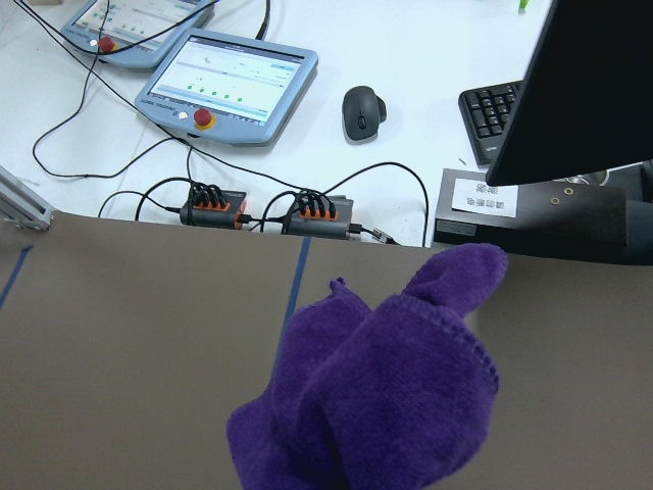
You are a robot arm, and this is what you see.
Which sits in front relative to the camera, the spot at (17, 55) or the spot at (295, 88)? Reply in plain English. The spot at (295, 88) is nearer the lens.
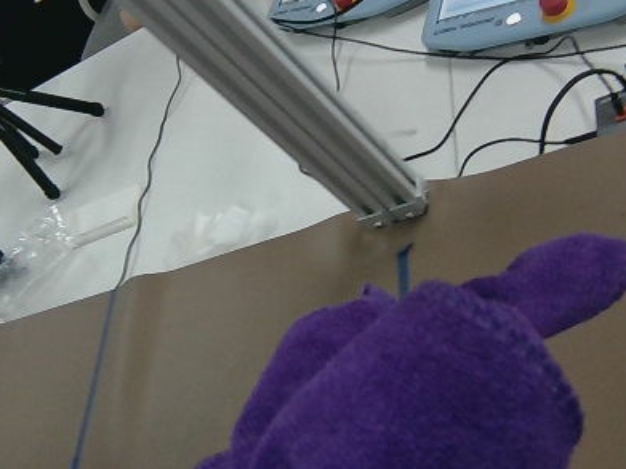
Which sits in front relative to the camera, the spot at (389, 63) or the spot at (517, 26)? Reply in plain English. The spot at (517, 26) is nearer the lens.
